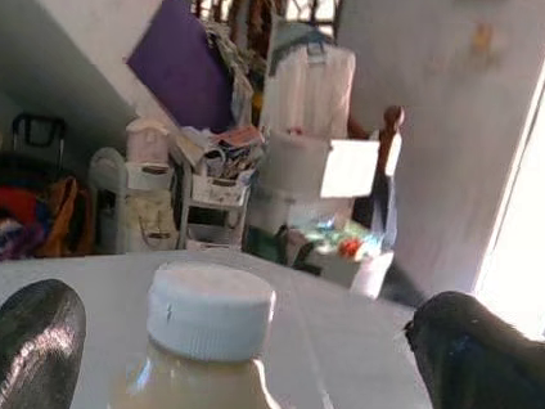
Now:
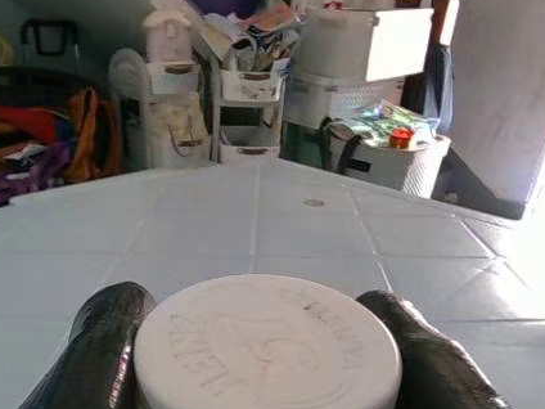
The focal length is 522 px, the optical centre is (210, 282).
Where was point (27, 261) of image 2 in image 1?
hidden
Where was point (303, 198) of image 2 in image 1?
hidden
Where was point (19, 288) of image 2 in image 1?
hidden
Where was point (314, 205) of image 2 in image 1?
hidden
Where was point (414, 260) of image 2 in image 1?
[337, 333]
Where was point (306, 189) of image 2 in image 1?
[256, 275]
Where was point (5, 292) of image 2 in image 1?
out of view
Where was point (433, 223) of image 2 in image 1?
[358, 309]
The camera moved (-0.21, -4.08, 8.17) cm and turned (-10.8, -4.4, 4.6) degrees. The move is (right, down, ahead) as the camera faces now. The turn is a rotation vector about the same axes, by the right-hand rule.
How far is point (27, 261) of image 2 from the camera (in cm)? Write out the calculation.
Same point in image 1: hidden, so can't triangulate
Estimated depth ≈ 41.3 cm
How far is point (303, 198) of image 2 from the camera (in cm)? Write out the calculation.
Same point in image 1: hidden, so can't triangulate
Estimated depth ≈ 58.9 cm
